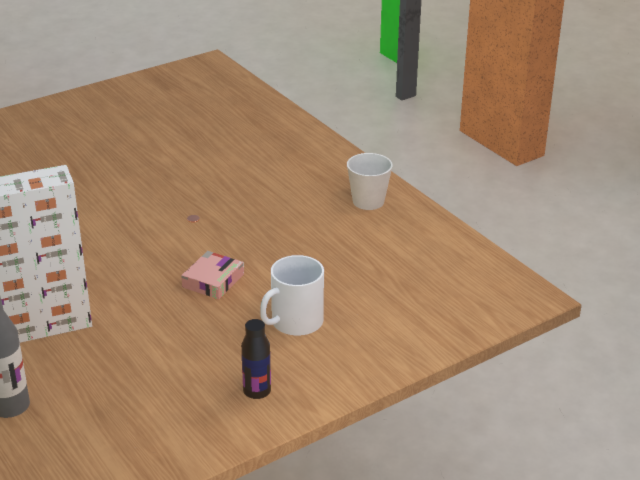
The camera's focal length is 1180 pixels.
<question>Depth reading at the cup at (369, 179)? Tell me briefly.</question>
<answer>Around 7.3 feet.</answer>
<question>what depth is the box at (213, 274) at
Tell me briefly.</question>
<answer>Somewhere near 6.8 feet.</answer>
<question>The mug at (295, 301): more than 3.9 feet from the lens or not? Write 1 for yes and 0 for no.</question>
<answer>1</answer>
